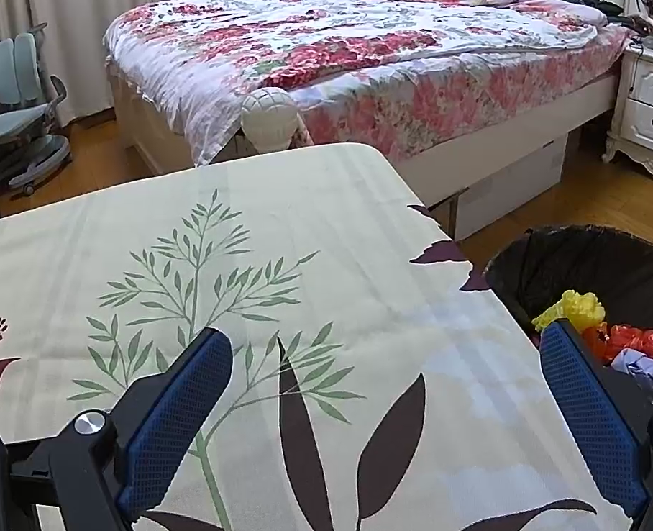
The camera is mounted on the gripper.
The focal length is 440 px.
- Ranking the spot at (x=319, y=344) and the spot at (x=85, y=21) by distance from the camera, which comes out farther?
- the spot at (x=85, y=21)
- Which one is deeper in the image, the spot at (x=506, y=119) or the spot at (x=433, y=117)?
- the spot at (x=506, y=119)
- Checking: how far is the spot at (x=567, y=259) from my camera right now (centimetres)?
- 46.2 centimetres
